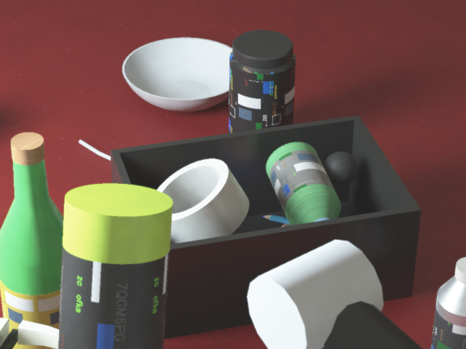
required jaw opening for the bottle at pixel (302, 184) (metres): 0.06
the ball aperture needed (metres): 0.04
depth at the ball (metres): 1.63
